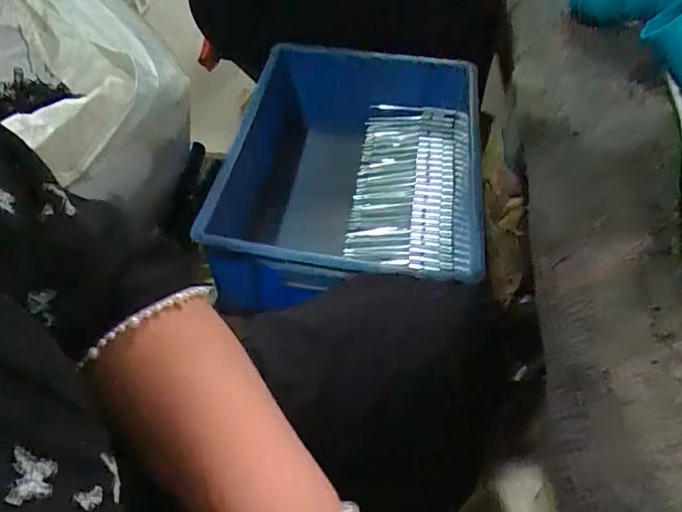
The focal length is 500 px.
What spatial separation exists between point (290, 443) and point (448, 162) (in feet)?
1.59

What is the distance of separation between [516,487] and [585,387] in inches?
21.87

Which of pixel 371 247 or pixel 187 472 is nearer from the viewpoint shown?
pixel 187 472

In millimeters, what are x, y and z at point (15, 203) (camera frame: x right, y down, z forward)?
(-150, -24, 231)

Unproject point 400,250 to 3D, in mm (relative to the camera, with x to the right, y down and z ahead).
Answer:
(70, -6, 587)

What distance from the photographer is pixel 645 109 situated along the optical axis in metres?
0.30

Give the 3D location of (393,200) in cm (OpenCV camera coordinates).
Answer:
(6.8, -7.2, 65.1)

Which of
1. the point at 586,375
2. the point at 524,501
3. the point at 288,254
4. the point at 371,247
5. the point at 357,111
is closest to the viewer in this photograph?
the point at 586,375

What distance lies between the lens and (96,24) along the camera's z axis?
1.714ft

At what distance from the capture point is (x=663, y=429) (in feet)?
0.72

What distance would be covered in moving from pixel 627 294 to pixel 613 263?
0.02 meters

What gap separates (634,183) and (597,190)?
0.02 metres

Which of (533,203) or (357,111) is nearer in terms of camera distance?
(533,203)

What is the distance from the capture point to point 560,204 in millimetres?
294

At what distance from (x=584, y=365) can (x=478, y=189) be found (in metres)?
0.36

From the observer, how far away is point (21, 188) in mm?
233

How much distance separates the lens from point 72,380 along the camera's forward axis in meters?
0.26

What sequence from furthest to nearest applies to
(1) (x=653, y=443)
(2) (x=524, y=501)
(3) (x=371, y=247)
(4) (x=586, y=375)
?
1. (2) (x=524, y=501)
2. (3) (x=371, y=247)
3. (4) (x=586, y=375)
4. (1) (x=653, y=443)

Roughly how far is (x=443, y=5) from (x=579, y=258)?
1.733 ft

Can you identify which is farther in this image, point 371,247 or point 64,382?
point 371,247

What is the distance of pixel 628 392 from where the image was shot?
23.3cm

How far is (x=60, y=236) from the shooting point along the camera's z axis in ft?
0.81

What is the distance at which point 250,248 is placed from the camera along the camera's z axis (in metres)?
0.50
